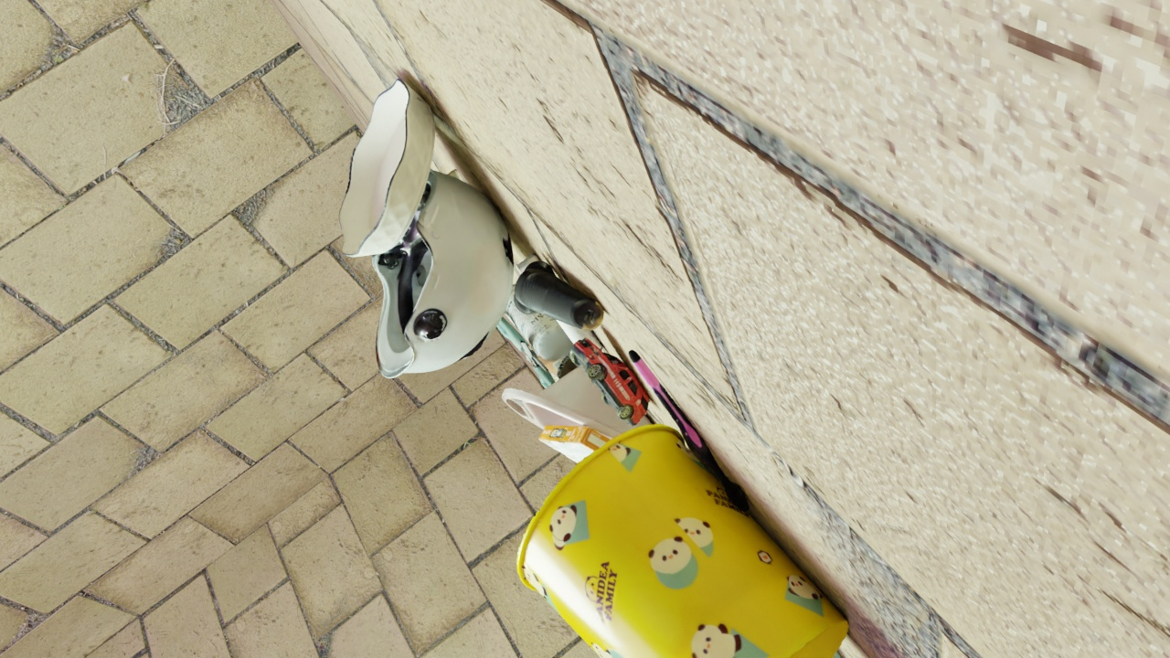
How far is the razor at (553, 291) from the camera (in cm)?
87.3
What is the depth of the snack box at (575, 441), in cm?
110.6
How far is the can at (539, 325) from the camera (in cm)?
121.2
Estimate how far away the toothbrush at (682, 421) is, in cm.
79.9
